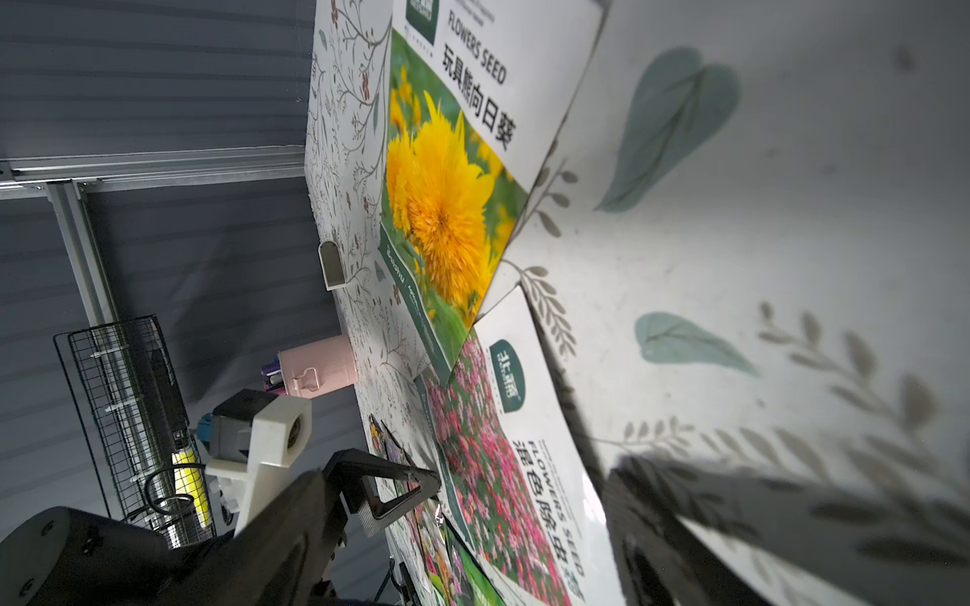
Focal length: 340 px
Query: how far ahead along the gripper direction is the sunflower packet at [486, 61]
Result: It's 58 mm.
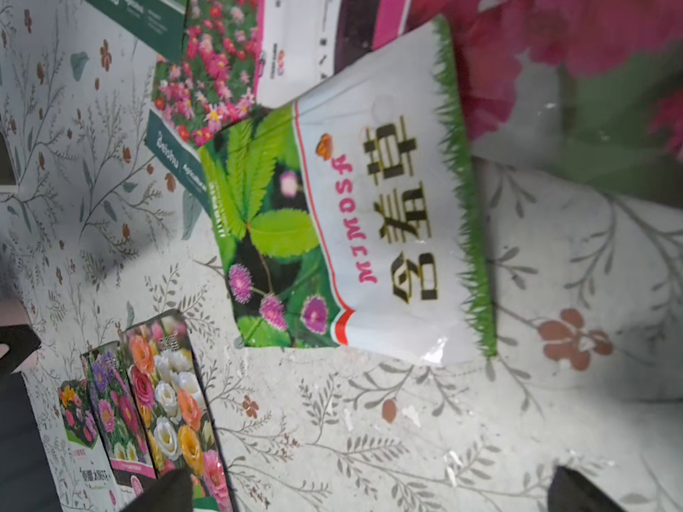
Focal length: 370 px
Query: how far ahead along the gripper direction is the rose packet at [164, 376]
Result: It's 151 mm.
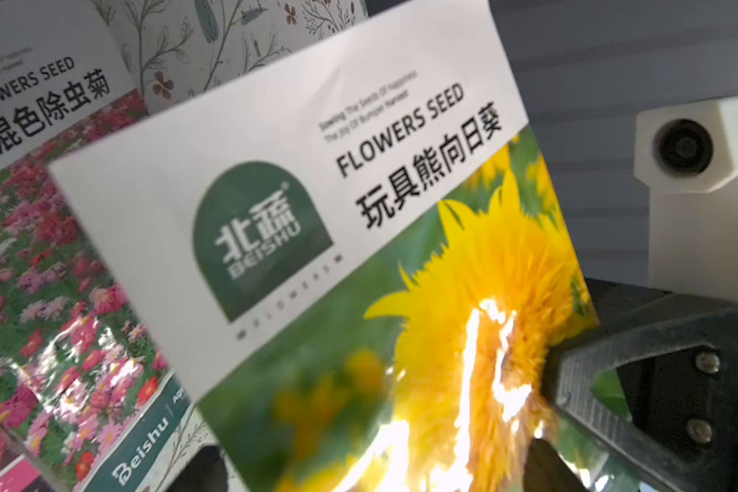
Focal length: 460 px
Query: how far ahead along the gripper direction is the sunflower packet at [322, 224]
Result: It's 21 mm.
